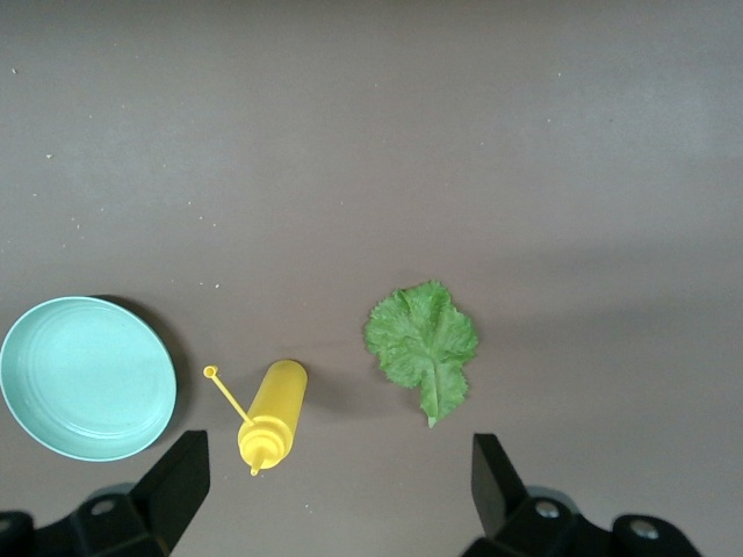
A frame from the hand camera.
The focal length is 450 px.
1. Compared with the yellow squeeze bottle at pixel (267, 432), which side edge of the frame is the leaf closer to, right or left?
right
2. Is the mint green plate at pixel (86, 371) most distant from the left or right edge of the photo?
right
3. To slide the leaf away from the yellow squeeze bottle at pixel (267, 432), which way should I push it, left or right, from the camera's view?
right
